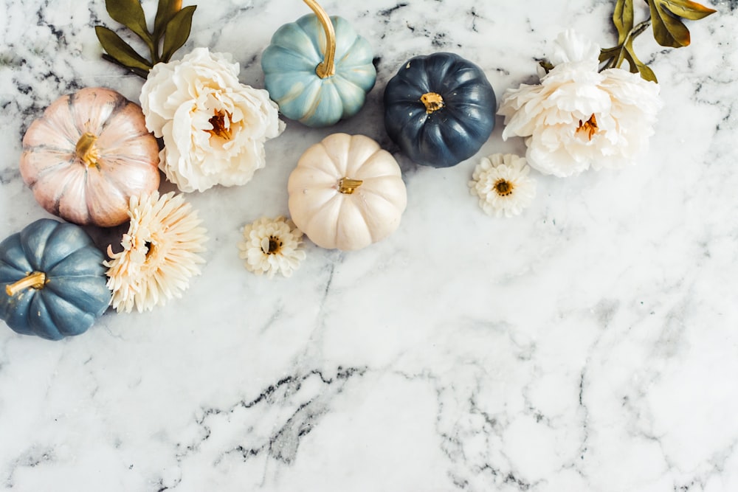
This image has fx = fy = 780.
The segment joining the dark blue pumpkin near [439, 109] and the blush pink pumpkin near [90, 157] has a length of 254 millimetres.
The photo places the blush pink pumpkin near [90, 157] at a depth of 559 millimetres.
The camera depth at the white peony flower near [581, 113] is 572 millimetres.
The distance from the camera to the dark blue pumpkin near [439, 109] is 570 millimetres.
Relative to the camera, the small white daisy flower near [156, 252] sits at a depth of 568 millimetres.
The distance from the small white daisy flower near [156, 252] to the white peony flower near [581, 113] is 327 millimetres.
